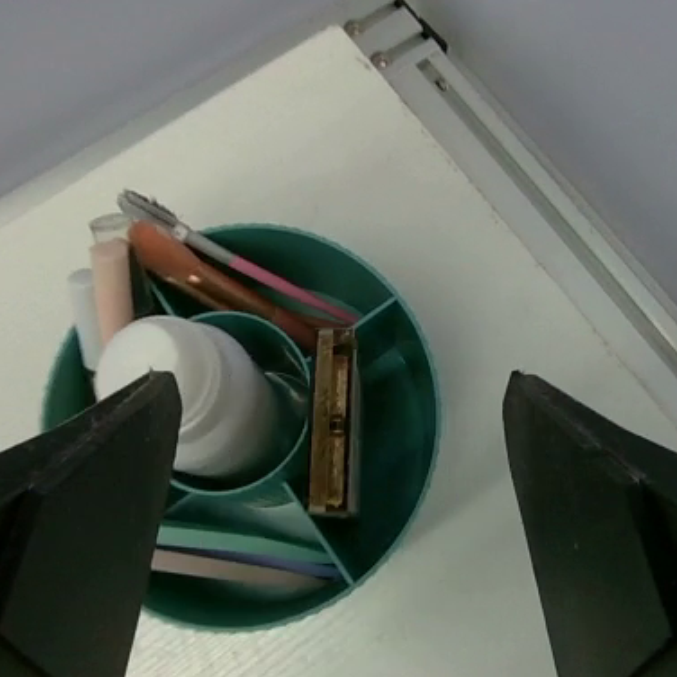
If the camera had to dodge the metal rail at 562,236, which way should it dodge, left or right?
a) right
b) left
b
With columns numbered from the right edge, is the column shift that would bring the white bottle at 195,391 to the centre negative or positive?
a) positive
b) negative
b
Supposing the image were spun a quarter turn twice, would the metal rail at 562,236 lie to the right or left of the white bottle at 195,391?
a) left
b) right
a
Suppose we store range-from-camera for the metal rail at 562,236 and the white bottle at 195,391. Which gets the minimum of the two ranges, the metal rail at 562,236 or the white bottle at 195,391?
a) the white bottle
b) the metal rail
a
